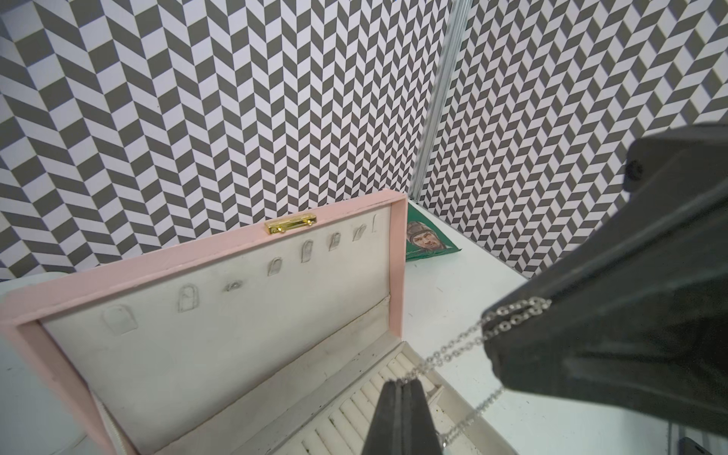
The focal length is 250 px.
Operator: Depth reading at point [148, 112]?
a. 0.195 metres b. 0.632 metres c. 1.136 metres d. 0.351 metres
Robot: d
Operator: Depth reading at point [109, 133]?
a. 0.191 metres b. 0.338 metres c. 0.108 metres
Robot: b
Operator: Depth reading at point [531, 60]?
a. 0.385 metres b. 0.786 metres c. 1.122 metres d. 0.550 metres
Robot: d
Operator: Depth reading at point [170, 204]?
a. 0.897 metres b. 0.422 metres
Robot: b
